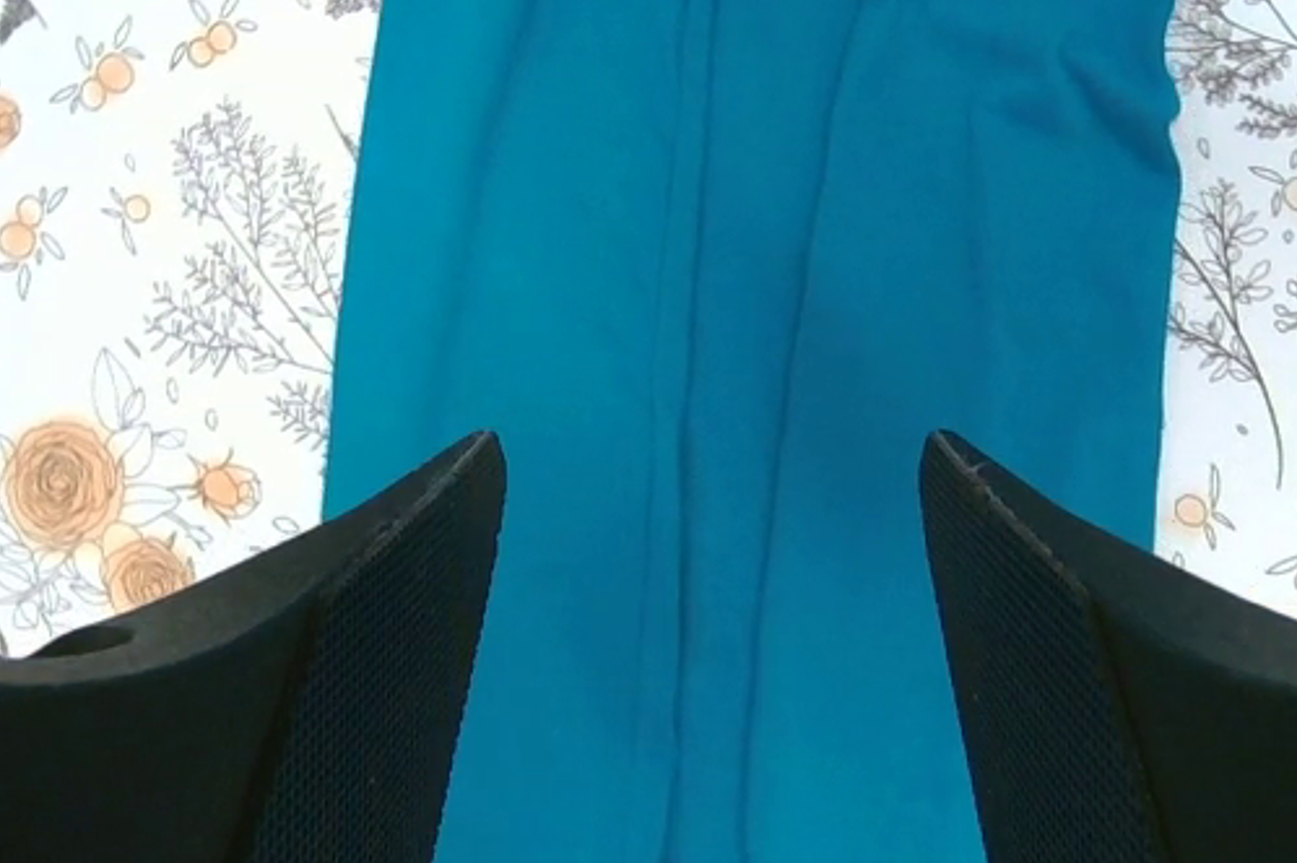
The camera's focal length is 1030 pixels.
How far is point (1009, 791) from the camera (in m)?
0.106
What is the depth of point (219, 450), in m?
0.306
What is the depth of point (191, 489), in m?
0.307
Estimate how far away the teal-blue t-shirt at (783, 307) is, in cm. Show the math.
Actual size ≈ 23.0 cm
Opposite edges: (346, 280), (1163, 332)
Size in the image = √((1163 − 346)² + (332 − 280)²) = 819 px
Distance from the camera = focal length × actual size / size in the image = 1030 × 23.0 / 819 = 28.9 cm
